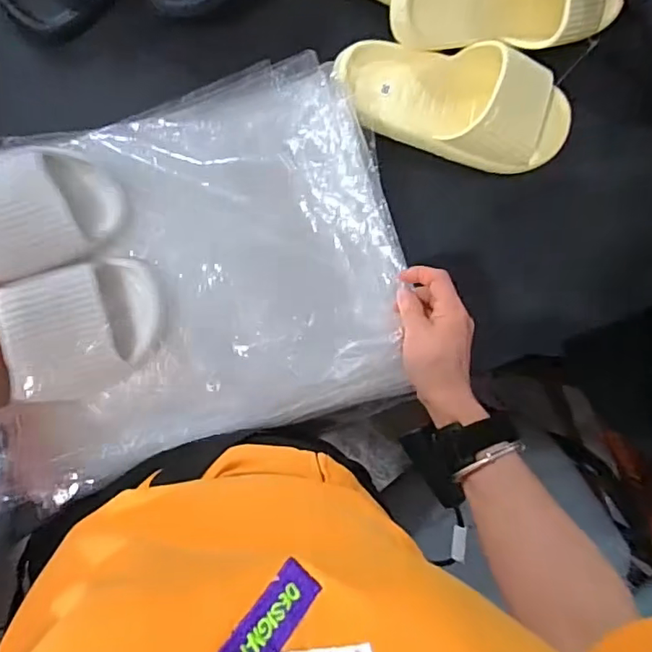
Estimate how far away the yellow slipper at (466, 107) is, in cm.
53.3
